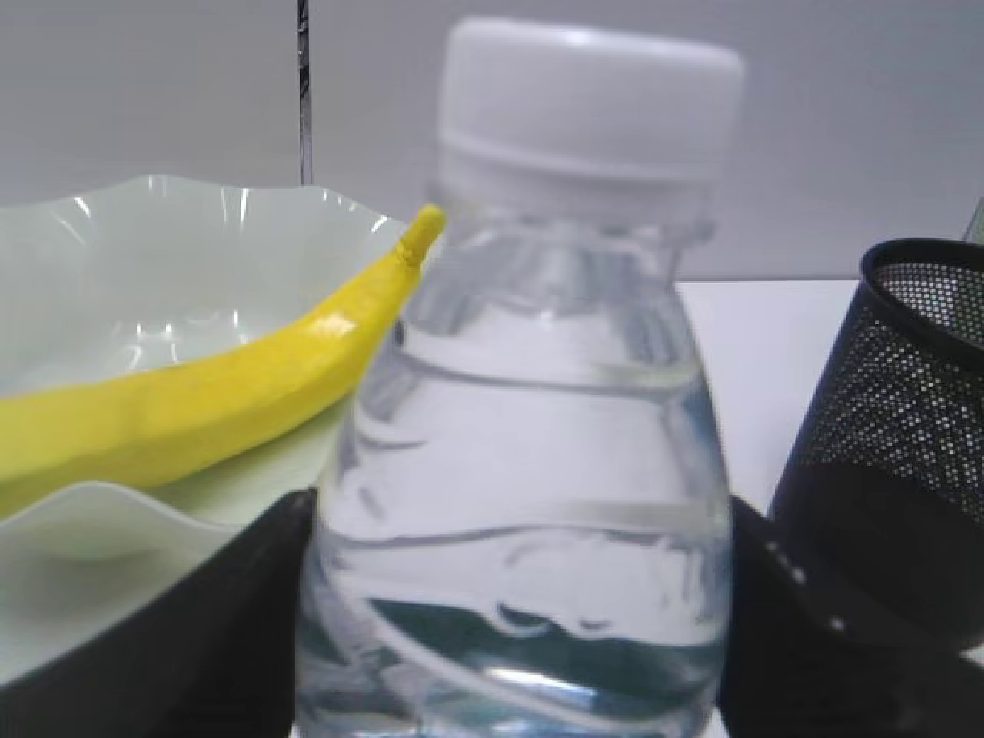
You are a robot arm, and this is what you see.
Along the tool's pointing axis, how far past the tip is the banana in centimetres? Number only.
9.2
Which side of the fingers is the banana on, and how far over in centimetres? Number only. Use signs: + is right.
-10.1
